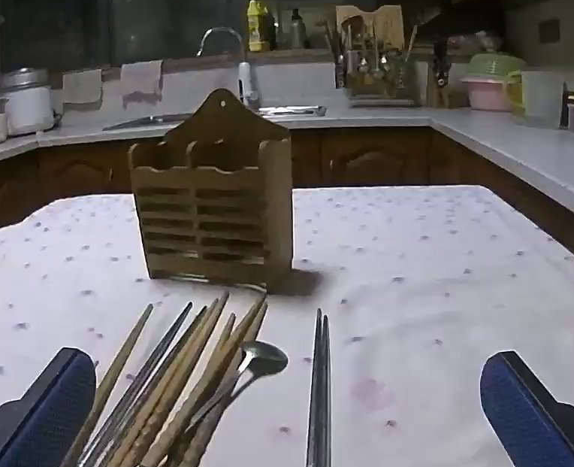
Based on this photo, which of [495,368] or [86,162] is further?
[86,162]

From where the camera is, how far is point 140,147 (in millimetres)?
440

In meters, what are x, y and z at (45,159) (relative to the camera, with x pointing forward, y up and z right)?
(1.554, 0.273, -0.905)

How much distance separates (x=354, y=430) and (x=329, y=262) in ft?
0.809

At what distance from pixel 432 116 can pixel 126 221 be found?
1.128 metres

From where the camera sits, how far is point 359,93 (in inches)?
68.93

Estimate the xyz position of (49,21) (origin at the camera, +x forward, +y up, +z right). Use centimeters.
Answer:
(207.6, 113.5, -128.4)

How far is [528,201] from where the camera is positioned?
0.659 m

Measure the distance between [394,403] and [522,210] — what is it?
0.545 meters

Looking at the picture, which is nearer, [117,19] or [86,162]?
[86,162]

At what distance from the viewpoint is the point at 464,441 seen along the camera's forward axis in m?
0.225

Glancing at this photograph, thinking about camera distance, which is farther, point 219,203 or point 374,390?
point 219,203

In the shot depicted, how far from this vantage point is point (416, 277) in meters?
0.425

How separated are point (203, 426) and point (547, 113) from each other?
1.215 metres

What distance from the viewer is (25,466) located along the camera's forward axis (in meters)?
0.069

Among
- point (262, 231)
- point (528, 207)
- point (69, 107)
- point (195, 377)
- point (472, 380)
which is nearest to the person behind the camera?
point (472, 380)

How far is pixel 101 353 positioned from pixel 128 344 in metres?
0.023

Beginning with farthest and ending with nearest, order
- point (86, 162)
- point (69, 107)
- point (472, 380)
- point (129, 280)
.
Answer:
point (69, 107)
point (86, 162)
point (129, 280)
point (472, 380)

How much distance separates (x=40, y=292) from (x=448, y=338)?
39.3cm

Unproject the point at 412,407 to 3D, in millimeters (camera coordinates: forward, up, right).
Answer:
(259, -105, 75)

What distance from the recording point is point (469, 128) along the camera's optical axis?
1097 mm

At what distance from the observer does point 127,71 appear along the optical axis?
1.943 metres

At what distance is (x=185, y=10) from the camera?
2.021 meters
